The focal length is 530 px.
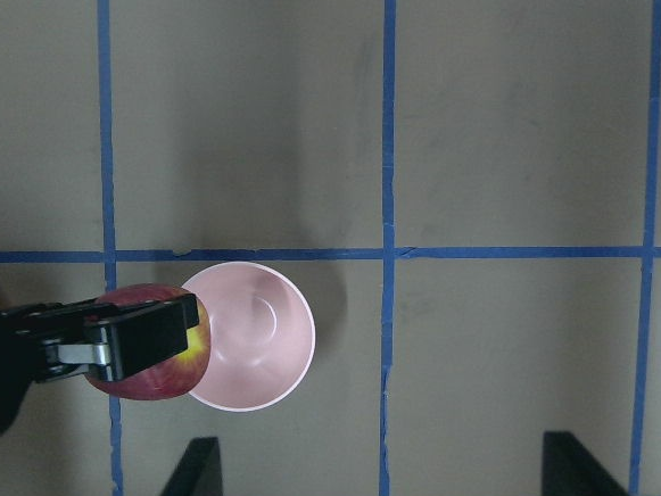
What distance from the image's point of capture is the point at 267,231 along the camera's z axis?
1.524 feet

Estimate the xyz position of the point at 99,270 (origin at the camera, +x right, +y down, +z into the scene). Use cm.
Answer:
(-20.1, 1.9, 46.2)

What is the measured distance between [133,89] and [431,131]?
25.7cm

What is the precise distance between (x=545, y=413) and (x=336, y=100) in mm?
339

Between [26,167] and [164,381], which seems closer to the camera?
[164,381]

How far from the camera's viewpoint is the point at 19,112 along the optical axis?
1.480 feet

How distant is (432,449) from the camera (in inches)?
18.91

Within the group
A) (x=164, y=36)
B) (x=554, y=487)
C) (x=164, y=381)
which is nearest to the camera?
(x=554, y=487)

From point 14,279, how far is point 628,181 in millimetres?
547

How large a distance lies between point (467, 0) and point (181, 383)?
0.384 metres

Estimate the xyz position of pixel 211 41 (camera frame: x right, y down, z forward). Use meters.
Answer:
(-0.101, -0.175, 0.451)

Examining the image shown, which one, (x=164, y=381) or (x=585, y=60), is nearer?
(x=164, y=381)

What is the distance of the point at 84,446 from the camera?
1.552 ft

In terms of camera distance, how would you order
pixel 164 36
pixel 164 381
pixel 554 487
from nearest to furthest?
pixel 554 487 → pixel 164 381 → pixel 164 36

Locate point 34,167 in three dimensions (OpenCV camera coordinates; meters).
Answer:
(-0.252, -0.068, 0.455)

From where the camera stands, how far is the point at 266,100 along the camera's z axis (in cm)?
45.5

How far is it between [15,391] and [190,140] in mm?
271

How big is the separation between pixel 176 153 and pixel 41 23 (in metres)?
0.153

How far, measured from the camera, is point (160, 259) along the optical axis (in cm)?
46.4

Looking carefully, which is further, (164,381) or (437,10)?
(437,10)

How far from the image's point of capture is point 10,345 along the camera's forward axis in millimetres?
234

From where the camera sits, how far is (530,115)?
1.512ft

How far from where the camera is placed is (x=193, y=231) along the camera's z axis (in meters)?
0.463
